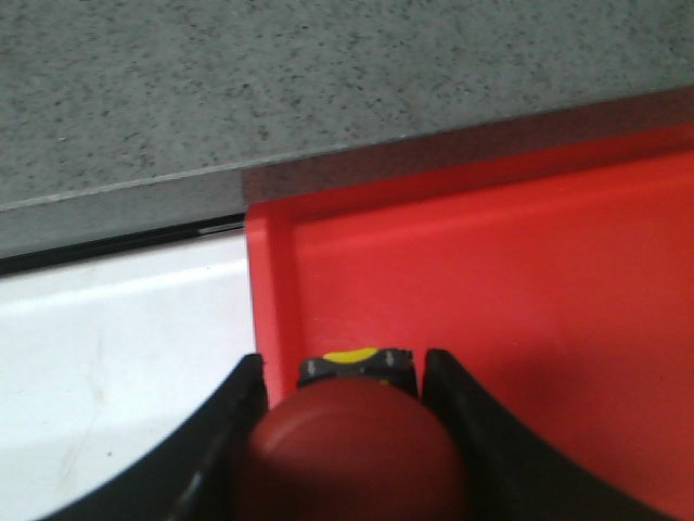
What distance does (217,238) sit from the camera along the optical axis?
0.344 meters

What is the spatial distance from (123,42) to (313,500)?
0.271 metres

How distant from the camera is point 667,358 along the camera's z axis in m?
0.291

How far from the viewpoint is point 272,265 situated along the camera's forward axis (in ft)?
0.992

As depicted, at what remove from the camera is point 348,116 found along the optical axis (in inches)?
10.00

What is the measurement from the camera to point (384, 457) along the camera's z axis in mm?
81

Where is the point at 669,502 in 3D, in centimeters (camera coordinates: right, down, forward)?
(16.2, 12.6, 26.7)

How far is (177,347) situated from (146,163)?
119 millimetres

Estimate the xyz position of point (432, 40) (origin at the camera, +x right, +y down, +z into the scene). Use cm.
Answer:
(4.4, -10.3, 26.6)

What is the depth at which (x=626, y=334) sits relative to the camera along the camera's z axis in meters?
0.298

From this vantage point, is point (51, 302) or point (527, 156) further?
point (51, 302)

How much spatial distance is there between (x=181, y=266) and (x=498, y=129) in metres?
0.207

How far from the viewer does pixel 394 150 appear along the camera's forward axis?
0.841 feet

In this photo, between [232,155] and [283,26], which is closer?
[232,155]

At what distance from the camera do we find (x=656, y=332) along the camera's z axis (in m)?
0.296

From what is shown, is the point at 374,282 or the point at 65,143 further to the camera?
the point at 374,282

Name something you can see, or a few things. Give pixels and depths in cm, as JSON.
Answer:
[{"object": "red tray", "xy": [521, 283], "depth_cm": 31.5}]

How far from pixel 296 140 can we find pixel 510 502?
0.684 feet
